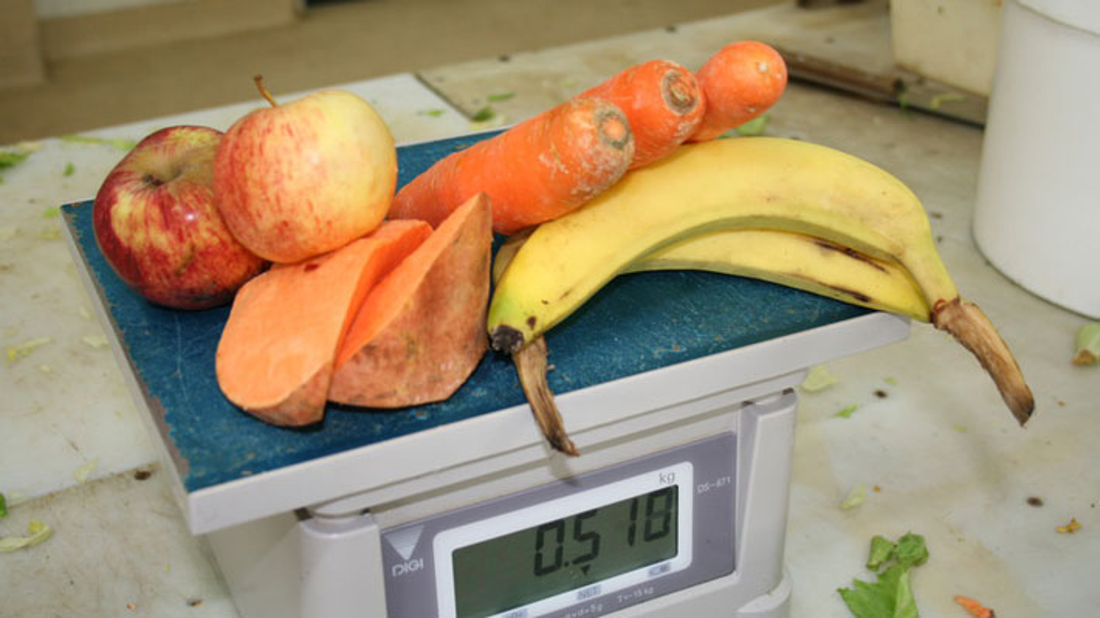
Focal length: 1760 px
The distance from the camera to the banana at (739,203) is 71.0 cm.
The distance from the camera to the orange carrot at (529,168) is 67.7 cm.
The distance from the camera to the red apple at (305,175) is 64.8 cm.
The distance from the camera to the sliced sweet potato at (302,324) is 64.7 cm.
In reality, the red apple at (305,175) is 7.0 cm wide.
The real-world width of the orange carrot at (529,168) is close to 3.8 cm.
